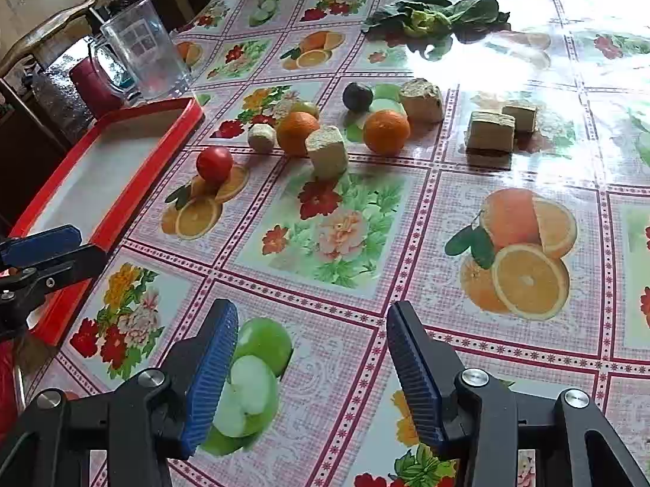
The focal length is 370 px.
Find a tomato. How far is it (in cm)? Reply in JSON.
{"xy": [212, 163], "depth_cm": 29.6}
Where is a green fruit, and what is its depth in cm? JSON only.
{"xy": [262, 337], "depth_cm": 20.4}
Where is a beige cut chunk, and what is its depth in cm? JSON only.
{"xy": [420, 96], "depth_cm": 26.4}
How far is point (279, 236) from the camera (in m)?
0.250
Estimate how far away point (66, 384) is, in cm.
21.8
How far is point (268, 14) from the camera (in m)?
0.511
